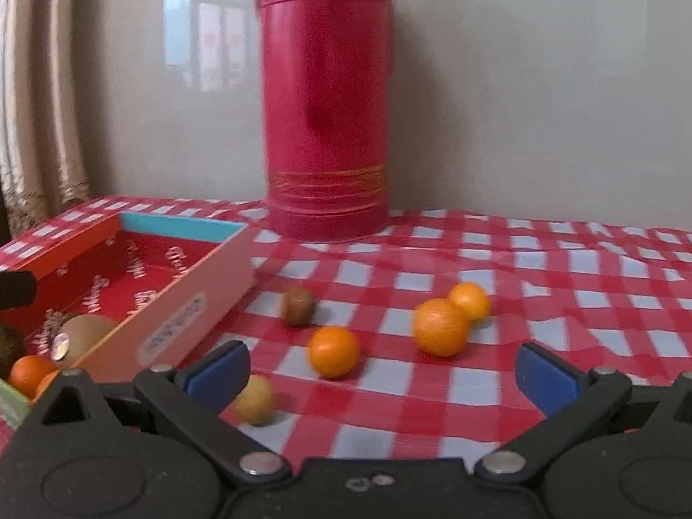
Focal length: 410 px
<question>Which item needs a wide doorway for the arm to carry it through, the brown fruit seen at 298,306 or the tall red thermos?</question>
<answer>the tall red thermos</answer>
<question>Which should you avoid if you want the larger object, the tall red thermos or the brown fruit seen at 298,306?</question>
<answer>the brown fruit</answer>
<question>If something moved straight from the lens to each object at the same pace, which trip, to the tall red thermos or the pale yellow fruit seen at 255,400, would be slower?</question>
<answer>the tall red thermos</answer>
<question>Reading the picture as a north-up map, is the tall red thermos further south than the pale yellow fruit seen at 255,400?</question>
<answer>no</answer>
